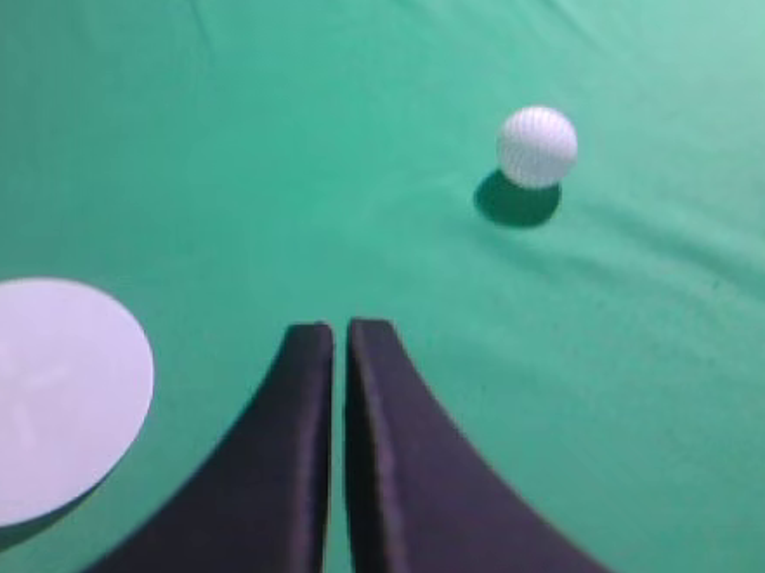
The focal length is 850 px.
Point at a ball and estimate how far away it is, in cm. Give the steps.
Pixel: (538, 143)
Edges: (537, 106), (537, 188)
Apparent size = 188 - 106 = 82 px
Real size: about 4.1 cm
Distance from the camera = focal length * real size / apparent size = 850 * 4.1 / 82 = 42.5 cm
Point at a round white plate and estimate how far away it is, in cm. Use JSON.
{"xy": [9, 400], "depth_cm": 36.7}
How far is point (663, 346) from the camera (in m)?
0.367
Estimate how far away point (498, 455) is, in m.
0.339
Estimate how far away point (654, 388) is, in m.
0.354
